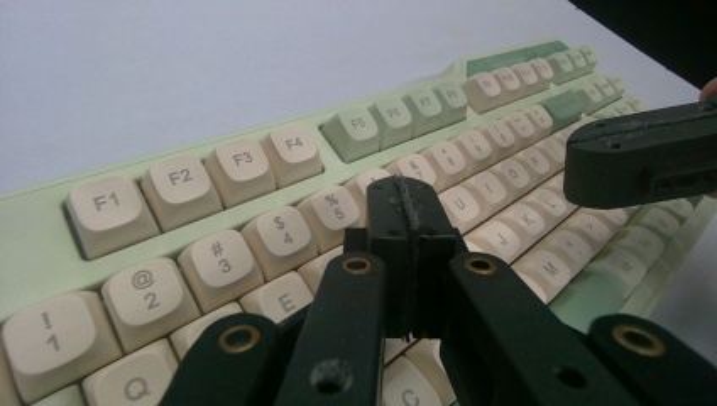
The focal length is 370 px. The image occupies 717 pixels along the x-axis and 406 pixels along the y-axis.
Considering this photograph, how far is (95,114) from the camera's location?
15.7 cm

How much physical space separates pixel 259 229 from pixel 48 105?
0.123m

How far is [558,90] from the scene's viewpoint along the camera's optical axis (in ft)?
0.741

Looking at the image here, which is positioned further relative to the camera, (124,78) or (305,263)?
(124,78)

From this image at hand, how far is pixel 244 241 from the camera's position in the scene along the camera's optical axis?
0.336ft

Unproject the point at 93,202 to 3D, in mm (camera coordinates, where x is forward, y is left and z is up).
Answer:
(93, 68, 0)

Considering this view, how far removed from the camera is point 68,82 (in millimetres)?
163

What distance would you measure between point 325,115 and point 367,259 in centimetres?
8.8

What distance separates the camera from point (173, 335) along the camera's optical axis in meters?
0.089

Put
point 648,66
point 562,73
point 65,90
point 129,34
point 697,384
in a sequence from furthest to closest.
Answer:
point 648,66 → point 562,73 → point 129,34 → point 65,90 → point 697,384

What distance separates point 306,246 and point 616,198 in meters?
0.095

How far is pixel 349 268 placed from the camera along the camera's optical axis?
2.92 inches

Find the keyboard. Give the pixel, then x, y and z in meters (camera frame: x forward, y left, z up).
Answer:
(254, 159), at (0.116, 0.033, 0.014)

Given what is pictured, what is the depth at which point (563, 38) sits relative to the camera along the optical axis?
36.8 centimetres

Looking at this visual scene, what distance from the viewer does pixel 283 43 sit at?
0.743 feet

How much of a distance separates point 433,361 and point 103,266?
9.1 cm

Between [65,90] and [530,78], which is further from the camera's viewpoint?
[530,78]

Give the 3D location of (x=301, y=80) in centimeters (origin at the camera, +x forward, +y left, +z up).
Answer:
(21.0, 3.3, 7.0)
